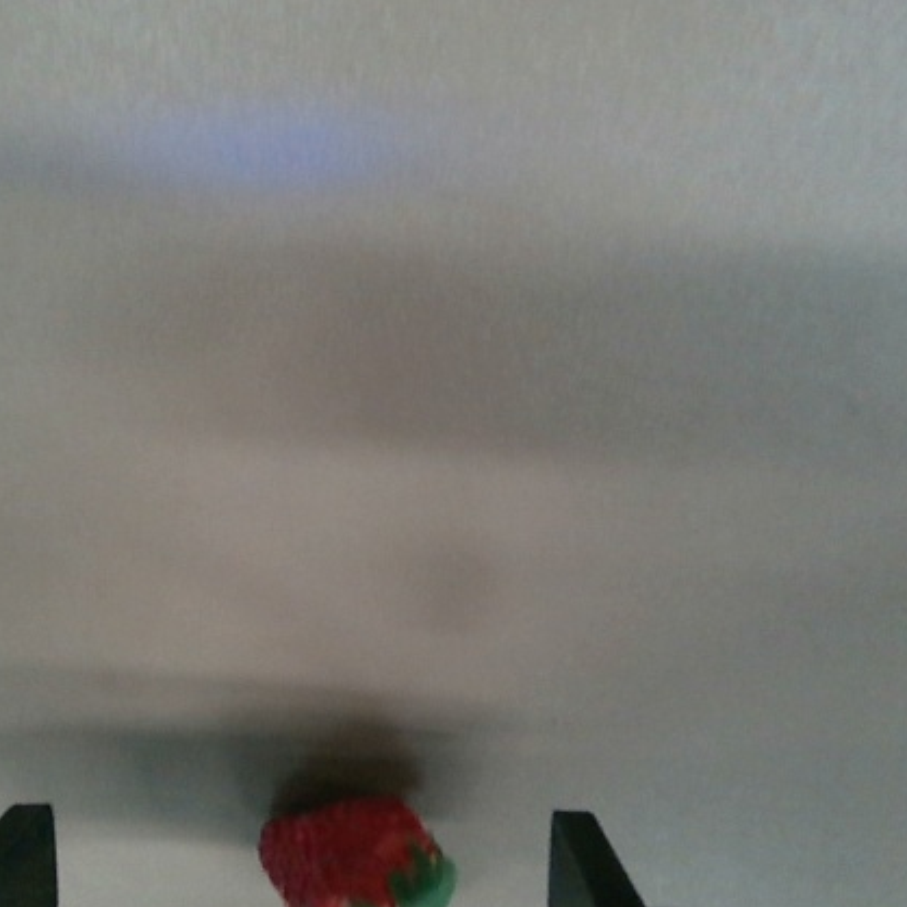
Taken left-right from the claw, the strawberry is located 0.9 centimetres to the right.
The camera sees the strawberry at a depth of 15.0 centimetres.
